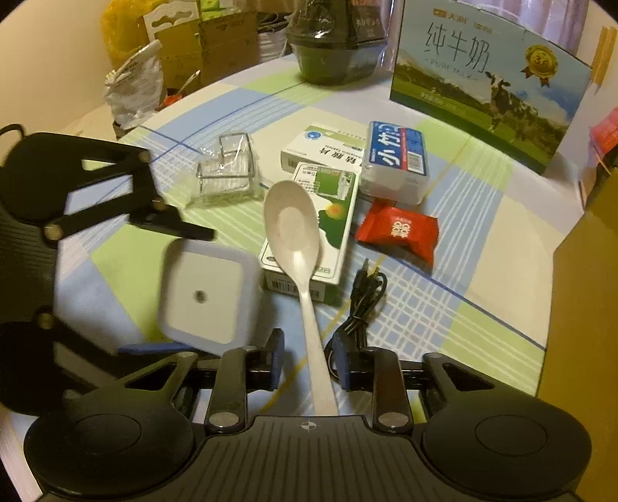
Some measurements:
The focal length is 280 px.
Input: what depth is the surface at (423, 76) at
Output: 33.6 cm
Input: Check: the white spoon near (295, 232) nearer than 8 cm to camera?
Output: no
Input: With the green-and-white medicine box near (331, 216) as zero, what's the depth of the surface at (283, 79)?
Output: 22.6 cm
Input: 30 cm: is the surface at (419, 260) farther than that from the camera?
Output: no
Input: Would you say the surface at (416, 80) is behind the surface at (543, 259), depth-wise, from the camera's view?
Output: yes
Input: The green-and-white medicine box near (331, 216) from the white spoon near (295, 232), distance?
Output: 3.9 cm
